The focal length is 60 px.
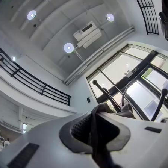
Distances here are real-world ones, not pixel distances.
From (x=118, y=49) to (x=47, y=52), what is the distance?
4593mm

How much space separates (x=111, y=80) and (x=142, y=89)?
4.092 feet

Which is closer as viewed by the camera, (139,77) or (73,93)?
(139,77)

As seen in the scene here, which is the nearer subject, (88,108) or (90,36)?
(88,108)

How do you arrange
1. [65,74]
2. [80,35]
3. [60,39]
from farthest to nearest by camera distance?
[65,74], [60,39], [80,35]

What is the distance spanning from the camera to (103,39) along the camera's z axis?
327.4cm

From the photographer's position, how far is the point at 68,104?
2.618m

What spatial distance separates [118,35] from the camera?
251.3 centimetres

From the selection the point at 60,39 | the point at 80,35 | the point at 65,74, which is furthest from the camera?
the point at 65,74

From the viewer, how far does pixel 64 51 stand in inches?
137.30

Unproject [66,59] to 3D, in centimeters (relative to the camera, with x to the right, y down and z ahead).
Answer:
(-127.6, -170.7, 380.8)

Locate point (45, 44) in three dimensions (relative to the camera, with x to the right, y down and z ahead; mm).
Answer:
(-2632, -2513, 3002)

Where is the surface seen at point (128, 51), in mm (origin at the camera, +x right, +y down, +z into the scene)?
(2556, -1882, 2395)

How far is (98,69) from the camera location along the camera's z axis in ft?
10.329

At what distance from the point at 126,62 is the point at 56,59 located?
14.076ft

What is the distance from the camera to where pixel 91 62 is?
3.220 meters

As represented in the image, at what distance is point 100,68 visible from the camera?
10.468ft

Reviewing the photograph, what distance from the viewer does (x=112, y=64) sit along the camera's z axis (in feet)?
9.029

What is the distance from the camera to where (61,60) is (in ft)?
12.367

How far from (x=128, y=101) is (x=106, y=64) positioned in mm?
2411

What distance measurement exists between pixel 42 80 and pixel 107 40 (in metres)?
4.806

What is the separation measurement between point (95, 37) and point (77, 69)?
2223 mm

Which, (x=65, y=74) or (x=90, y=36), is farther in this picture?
(x=65, y=74)
